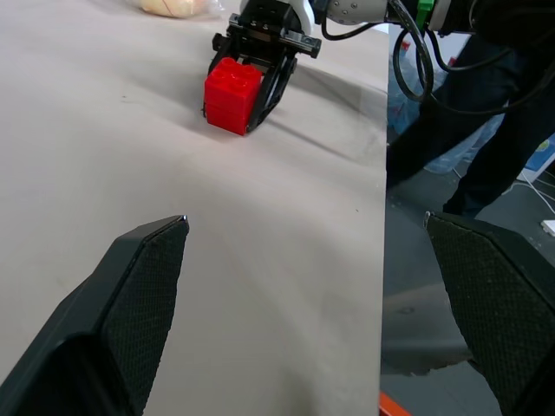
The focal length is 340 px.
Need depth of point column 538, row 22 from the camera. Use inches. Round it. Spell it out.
Ten inches.
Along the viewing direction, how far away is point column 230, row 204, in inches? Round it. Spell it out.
Eight inches.
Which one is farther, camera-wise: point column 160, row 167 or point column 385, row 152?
Point column 385, row 152.
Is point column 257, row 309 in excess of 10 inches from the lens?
No.
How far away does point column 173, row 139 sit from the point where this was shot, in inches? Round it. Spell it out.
Nine inches.
